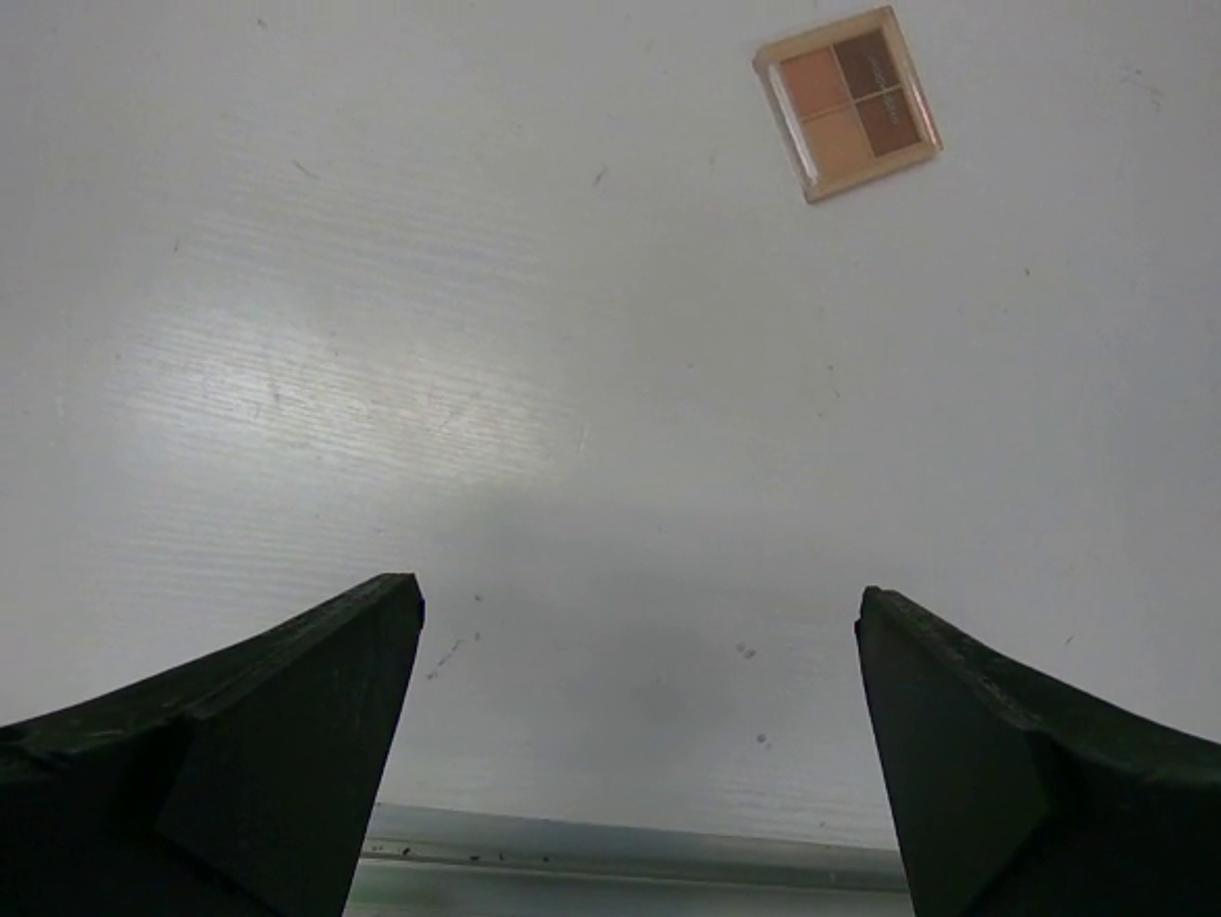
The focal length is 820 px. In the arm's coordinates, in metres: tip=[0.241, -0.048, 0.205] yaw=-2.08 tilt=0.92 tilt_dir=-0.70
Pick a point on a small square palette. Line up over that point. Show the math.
Small square palette: pixel (846, 103)
Spot straight below the gripper: (545, 553)
Offset right in the picture ≈ 0.129 m
Offset up in the picture ≈ 0.198 m
Picture right, in the arm's axes = (cos(yaw), sin(yaw)) = (cos(-2.08), sin(-2.08)) = (-0.487, -0.873)
Picture up, in the arm's axes = (-sin(yaw), cos(yaw)) = (0.873, -0.487)
Move = offset right * picture right + offset up * picture up = 0.129 * (-0.487, -0.873) + 0.198 * (0.873, -0.487) = (0.110, -0.209) m
Target = tip + move = (0.241, -0.048) + (0.110, -0.209) = (0.351, -0.257) m
Length of the move = sqrt(0.110^2 + (-0.209)^2) = 0.236 m
Lined up before moving (within 0.02 m)? 0.236 >= 0.02, so no
